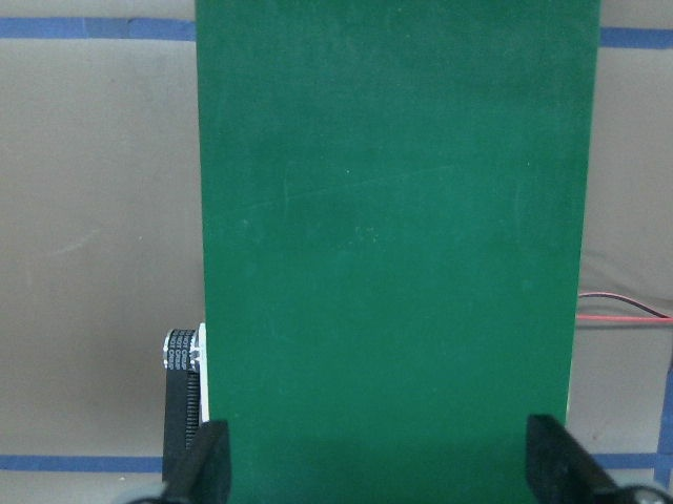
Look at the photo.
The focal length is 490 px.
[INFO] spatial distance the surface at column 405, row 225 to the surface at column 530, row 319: 6.4 centimetres
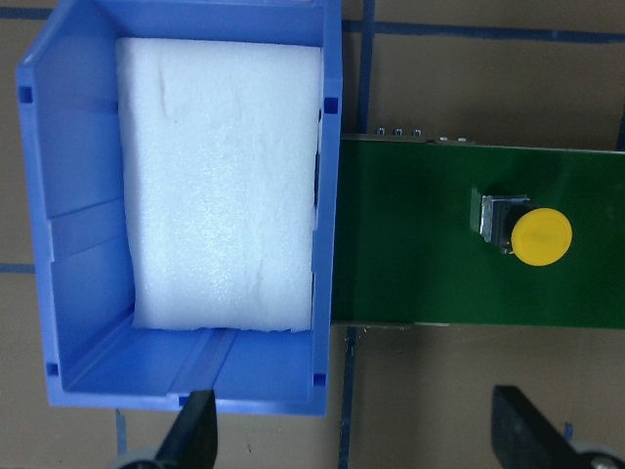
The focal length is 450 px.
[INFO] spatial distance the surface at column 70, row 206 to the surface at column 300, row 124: 18.9 centimetres
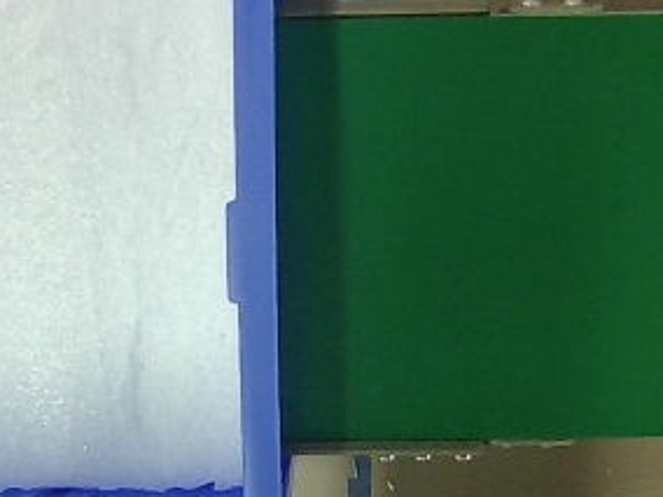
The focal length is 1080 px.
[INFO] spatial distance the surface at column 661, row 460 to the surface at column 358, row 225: 18.7 centimetres
